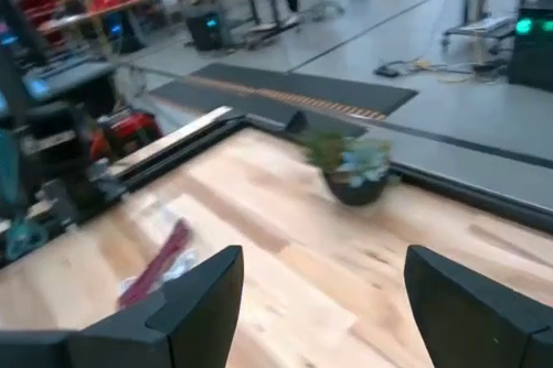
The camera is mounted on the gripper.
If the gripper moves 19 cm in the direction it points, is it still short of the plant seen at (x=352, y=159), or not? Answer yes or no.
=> yes
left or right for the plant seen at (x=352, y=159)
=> right
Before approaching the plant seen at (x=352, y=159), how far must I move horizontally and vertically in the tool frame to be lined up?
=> right 7.0 cm, down 6.1 cm
